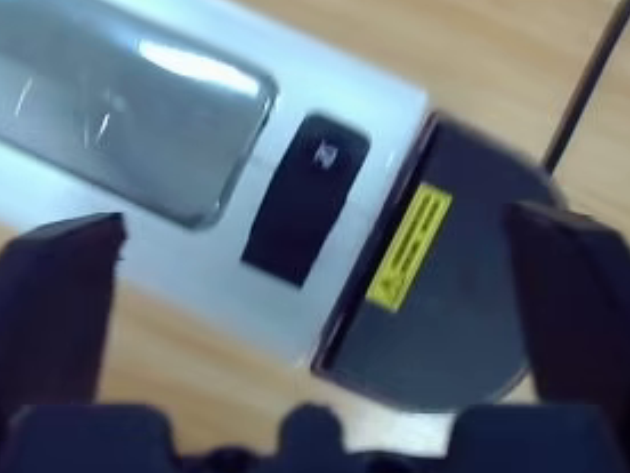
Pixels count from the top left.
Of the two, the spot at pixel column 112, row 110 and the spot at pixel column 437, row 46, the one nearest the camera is the spot at pixel column 112, row 110.
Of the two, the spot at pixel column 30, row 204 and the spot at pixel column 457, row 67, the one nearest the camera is the spot at pixel column 30, row 204.
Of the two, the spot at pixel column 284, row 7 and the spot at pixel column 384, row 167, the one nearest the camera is the spot at pixel column 384, row 167.
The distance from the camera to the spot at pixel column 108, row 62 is 0.19m.
